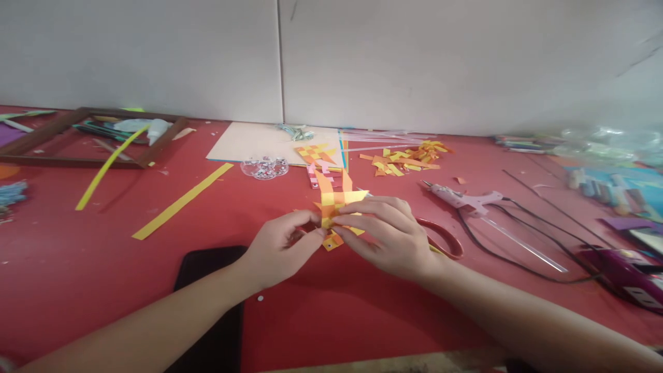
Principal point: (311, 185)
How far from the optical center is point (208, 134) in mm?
403

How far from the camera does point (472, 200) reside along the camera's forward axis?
31.0 cm

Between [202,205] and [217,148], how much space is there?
18.5cm

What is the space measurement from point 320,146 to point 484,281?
38.7 cm

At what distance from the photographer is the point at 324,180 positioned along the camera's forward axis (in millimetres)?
196

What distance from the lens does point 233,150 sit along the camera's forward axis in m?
0.367

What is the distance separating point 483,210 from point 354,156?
0.919 ft

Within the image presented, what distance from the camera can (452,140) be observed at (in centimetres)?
51.5

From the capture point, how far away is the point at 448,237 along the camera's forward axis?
0.885ft

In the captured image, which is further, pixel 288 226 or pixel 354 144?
pixel 354 144

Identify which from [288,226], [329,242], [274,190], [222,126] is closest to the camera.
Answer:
[288,226]

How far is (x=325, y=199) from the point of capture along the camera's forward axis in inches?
7.51

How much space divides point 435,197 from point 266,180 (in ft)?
1.156

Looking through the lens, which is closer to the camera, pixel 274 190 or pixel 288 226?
pixel 288 226

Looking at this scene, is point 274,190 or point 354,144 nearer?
point 274,190

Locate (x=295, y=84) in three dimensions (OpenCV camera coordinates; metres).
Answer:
(-0.039, -0.336, 0.407)

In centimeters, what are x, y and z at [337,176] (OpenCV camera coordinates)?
(5.6, -2.5, 35.3)

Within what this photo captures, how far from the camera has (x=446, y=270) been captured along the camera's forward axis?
0.174 meters

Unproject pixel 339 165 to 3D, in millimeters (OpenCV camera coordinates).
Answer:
(65, -60, 371)

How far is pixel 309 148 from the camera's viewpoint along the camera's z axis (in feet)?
1.295

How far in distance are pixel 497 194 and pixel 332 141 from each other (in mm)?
378

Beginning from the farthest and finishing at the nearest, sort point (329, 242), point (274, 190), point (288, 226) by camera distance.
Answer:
point (274, 190) > point (329, 242) > point (288, 226)

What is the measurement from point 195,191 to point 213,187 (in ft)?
0.095
